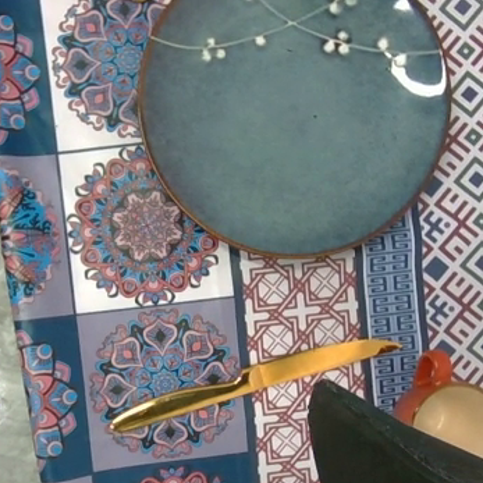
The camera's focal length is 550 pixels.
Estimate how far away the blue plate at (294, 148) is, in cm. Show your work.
Physical size ~ 20.8 cm
Edge pixels: (142, 123), (447, 123)
Size in the image = 447 - 142 = 305 px
Depth = focal length * physical size / size in the image = 550 * 20.8 / 305 = 37.5 cm
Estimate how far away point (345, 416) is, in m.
0.118
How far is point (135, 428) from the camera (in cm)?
40.0
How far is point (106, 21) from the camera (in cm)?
38.5
